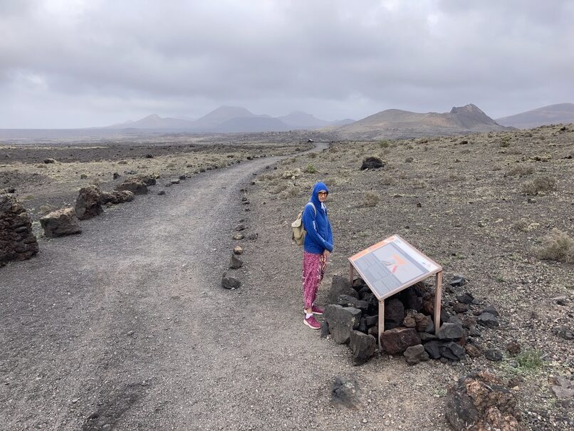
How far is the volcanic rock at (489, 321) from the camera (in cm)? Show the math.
Opposite edges: (477, 317), (499, 323)
Physical size ≈ 34.5 cm
Apparent size = √((499 - 477)² + (323 - 317)²) = 23 px
Focal length ≈ 370 px
Depth = focal length · physical size / apparent size = 370 · 34.5 / 23 = 555.0 cm
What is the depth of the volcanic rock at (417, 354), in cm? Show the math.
Opposite edges: (404, 358), (425, 351)
Physical size ≈ 31.7 cm
Apparent size = √((425 - 404)² + (358 - 351)²) = 22 px
Depth = focal length · physical size / apparent size = 370 · 31.7 / 22 = 533.1 cm
